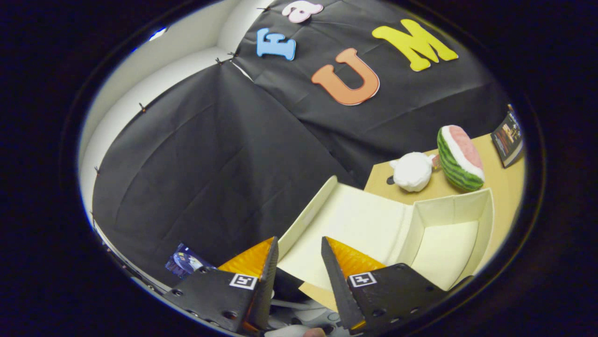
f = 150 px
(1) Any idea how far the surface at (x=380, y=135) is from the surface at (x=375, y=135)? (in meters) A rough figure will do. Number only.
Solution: 0.03
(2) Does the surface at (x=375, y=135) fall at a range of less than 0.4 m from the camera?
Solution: no
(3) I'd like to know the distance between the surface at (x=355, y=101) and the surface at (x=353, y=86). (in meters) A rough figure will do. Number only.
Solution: 0.10
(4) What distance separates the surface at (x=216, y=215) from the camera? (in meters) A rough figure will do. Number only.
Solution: 0.69
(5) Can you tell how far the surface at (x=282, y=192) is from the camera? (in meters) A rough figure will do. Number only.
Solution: 0.84
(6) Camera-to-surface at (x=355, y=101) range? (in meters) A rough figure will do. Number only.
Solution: 0.70
